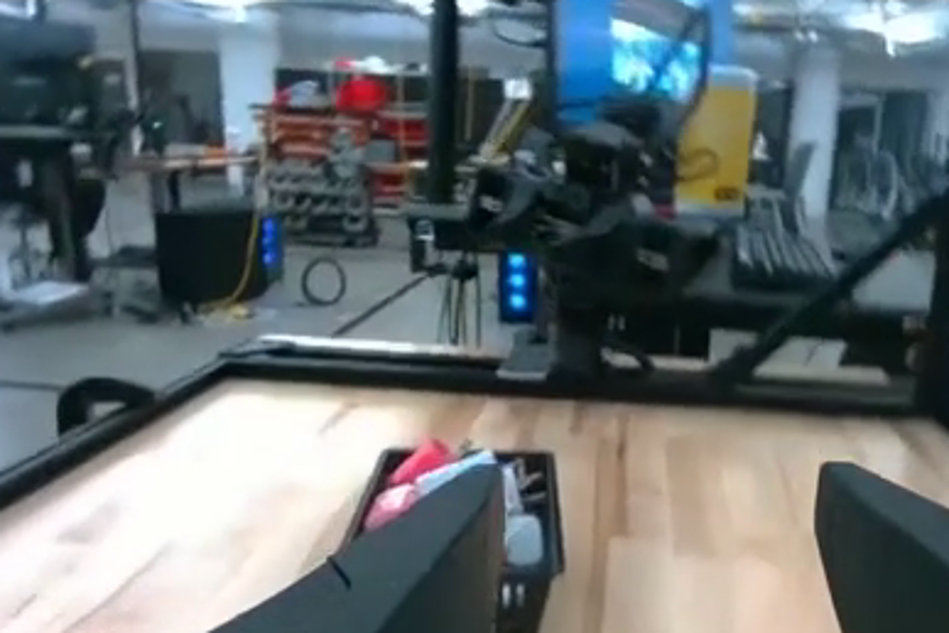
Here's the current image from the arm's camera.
Getting the TCP in line with the basket at <525, 580> takes 4 cm left and 18 cm down.
The approach depth from the fingertips to the basket at <525, 580> is about 23 cm.
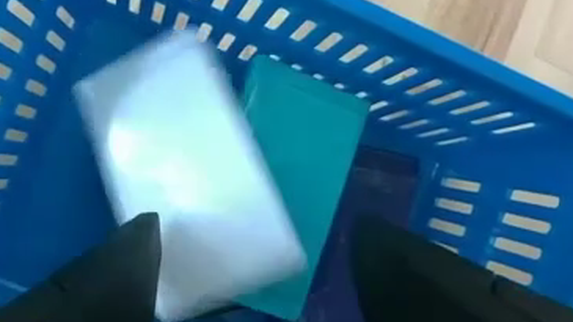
Getting the TCP in line with the navy block at <338, 291> takes 3 cm right and 4 cm down.
The approach depth from the fingertips to the white block at <182, 193> is about 1 cm.
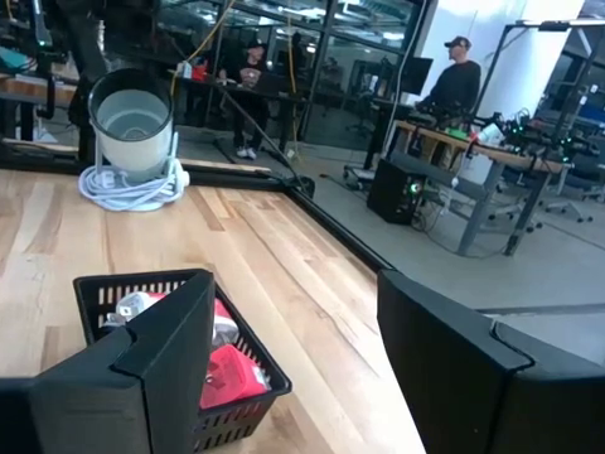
Getting the TCP in line with the basket at <250, 410> takes 2 cm left and 14 cm down.
The approach depth from the fingertips to the basket at <250, 410> is about 10 cm.
